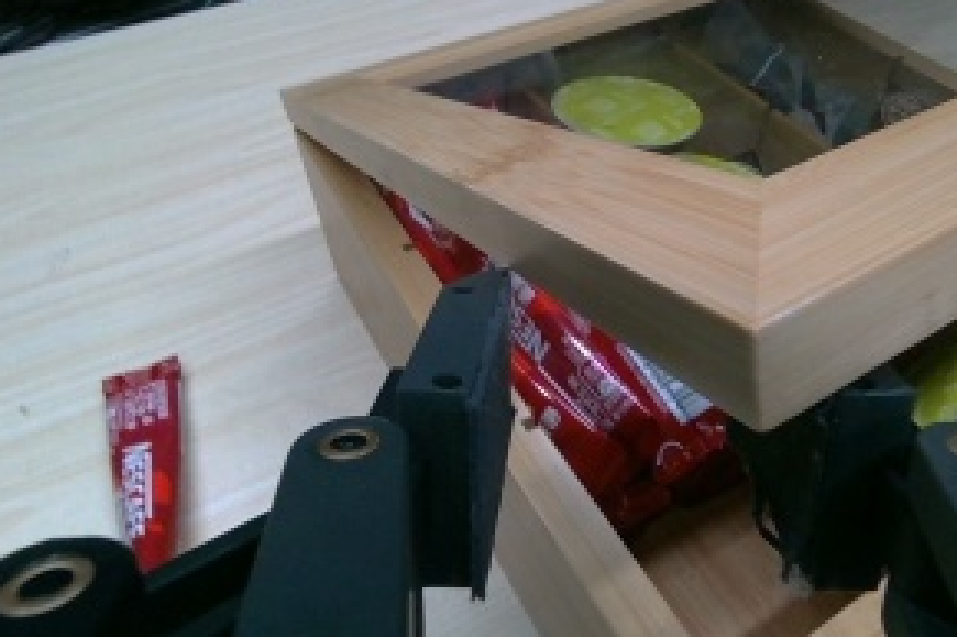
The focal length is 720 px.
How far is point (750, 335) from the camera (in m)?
0.063
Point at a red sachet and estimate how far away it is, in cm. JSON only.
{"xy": [140, 391], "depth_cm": 24.9}
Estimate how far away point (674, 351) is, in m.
0.076
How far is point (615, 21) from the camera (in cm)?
28.7
